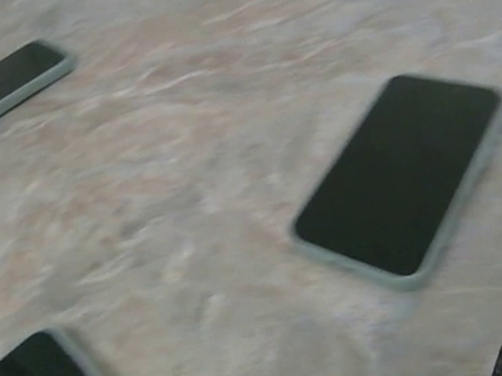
Horizontal alignment with the phone case seen at <406, 283> requires moving which way, left or right? right
find the forward offset of the phone case seen at <406, 283> from the fingertips along the gripper's pointing direction
Measure in cm. 13.4 cm
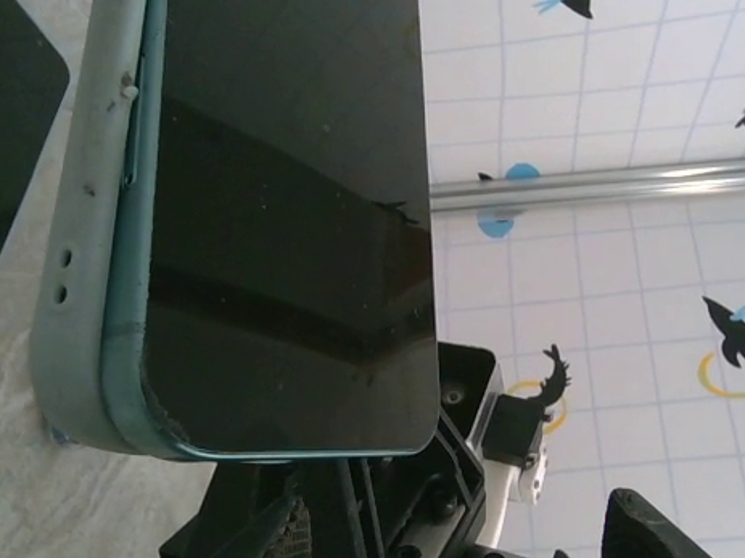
Horizontal alignment with the phone seen at <2, 76> requires moving which way, left or right? left
find the forward offset of the phone seen at <2, 76> from the fingertips along the gripper's pointing direction
Measure in cm. 27.6 cm
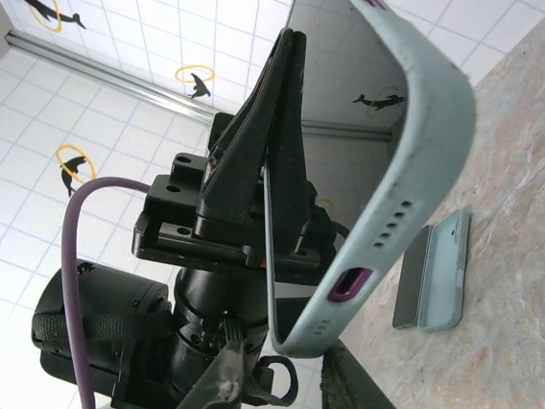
Horizontal alignment with the purple-lined port seen at <350, 282> requires moving which way, left or right? right
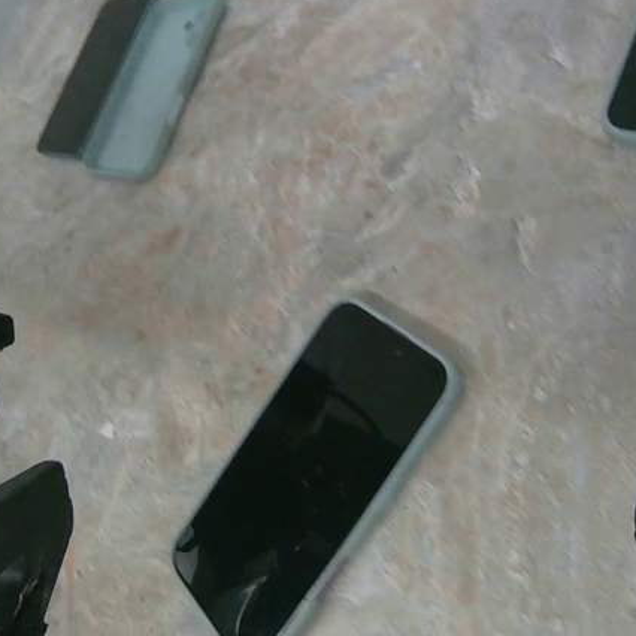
Horizontal alignment with the phone case seen at <315, 591> requires moving which way, left or right? left
